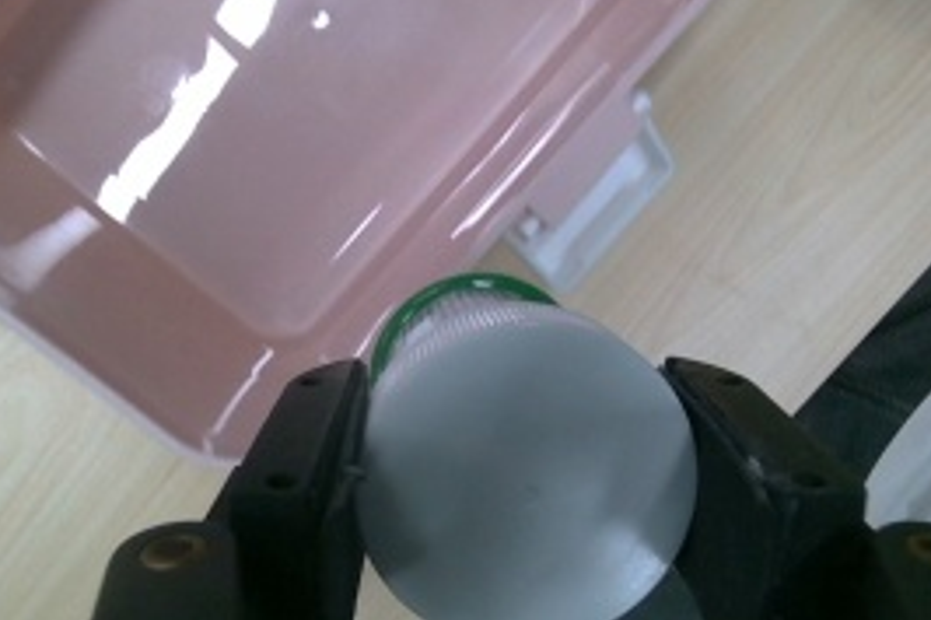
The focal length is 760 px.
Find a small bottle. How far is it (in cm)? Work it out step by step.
Pixel: (523, 474)
Edges: (364, 444), (694, 482)
Apparent size = sqrt((694 - 364)**2 + (482 - 444)**2) = 332 px
Real size ~ 3.9 cm
Depth = focal length * real size / apparent size = 760 * 3.9 / 332 = 8.9 cm
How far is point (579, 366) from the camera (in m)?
0.09
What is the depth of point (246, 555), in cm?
7.4
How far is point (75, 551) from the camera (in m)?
0.30
